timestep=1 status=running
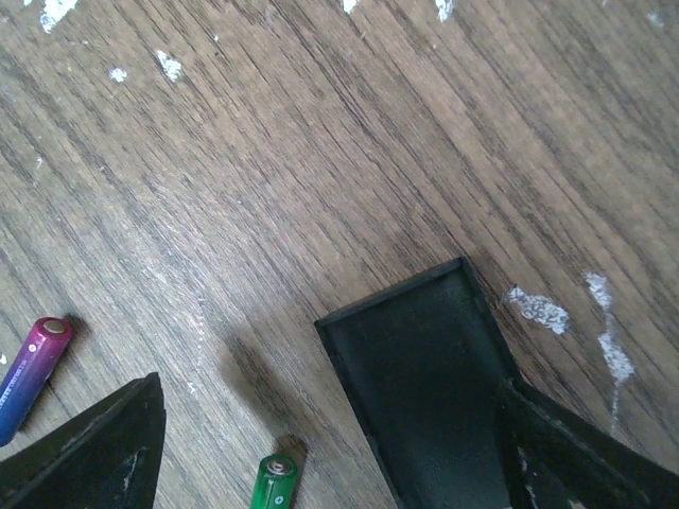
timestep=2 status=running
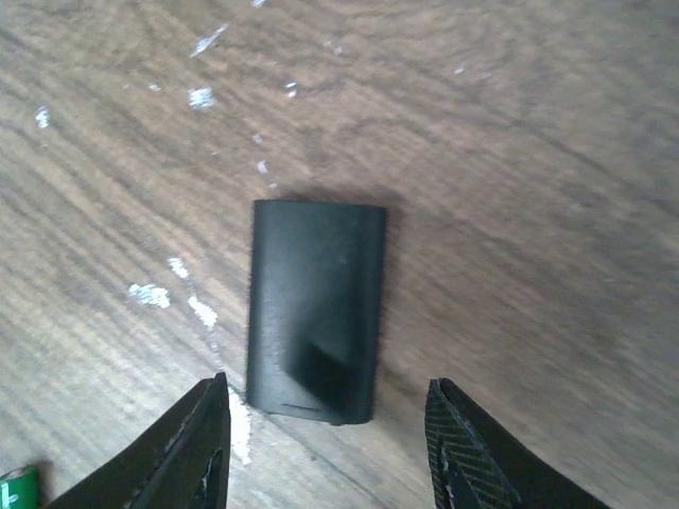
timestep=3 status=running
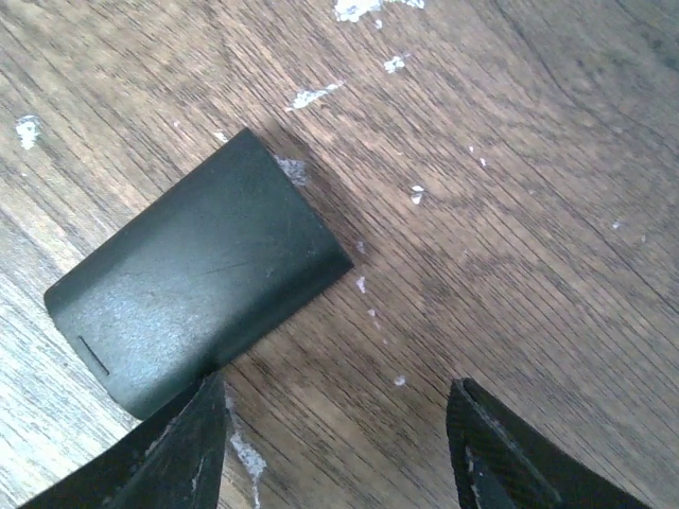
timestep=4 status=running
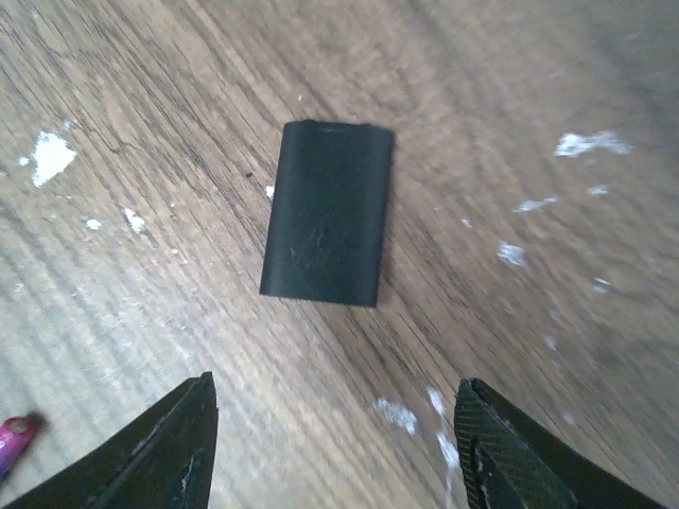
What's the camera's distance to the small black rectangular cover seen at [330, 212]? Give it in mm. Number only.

140

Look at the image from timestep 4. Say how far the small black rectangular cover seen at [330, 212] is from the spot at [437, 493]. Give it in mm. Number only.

101

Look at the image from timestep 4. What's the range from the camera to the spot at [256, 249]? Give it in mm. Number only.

149

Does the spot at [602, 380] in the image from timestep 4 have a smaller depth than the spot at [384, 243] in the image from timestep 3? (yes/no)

No

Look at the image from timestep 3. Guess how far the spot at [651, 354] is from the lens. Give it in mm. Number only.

102

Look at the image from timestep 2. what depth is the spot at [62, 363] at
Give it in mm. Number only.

144

